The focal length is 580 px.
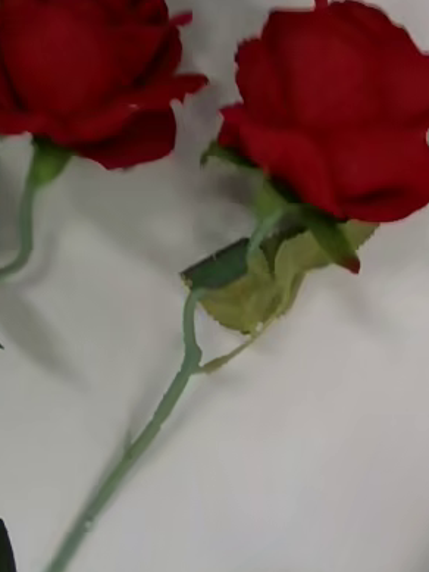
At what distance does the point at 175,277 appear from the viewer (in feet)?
0.824

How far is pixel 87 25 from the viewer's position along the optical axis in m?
0.170

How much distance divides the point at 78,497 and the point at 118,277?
111mm

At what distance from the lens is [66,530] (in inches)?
11.46

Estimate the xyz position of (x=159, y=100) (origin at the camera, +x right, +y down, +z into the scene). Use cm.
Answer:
(-1.8, -6.0, 18.5)

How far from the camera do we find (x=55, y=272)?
265mm

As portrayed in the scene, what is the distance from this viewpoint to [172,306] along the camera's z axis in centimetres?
25.4

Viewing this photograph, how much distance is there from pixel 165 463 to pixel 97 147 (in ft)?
0.478

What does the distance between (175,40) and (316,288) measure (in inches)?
4.37

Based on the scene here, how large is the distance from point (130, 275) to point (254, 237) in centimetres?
7.2

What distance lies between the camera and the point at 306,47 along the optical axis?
15.6 centimetres

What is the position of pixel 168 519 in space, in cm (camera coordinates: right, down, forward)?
(-2.1, 10.8, 27.6)

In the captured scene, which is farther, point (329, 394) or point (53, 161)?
point (329, 394)

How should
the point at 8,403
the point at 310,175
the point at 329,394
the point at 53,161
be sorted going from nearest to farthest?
1. the point at 310,175
2. the point at 53,161
3. the point at 329,394
4. the point at 8,403

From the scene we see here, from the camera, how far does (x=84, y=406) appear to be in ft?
0.901

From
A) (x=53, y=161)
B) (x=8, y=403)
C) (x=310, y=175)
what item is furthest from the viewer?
(x=8, y=403)

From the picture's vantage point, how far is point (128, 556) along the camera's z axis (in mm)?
285

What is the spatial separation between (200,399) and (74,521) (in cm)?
9.3

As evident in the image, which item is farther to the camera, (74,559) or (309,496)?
(74,559)

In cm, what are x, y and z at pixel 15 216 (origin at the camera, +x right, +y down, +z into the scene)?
(-8.9, -3.2, 26.6)

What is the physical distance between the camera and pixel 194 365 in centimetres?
23.6

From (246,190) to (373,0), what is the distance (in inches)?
3.46

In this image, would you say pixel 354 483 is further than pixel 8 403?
No
